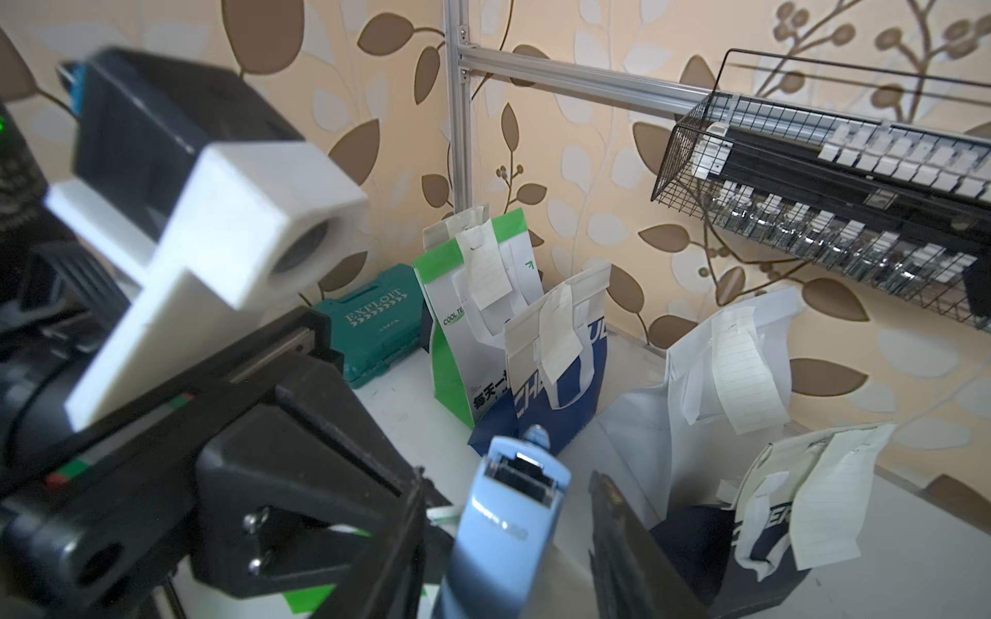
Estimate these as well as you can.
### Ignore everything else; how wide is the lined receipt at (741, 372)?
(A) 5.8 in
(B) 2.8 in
B

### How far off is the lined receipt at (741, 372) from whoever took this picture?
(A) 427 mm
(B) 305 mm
A

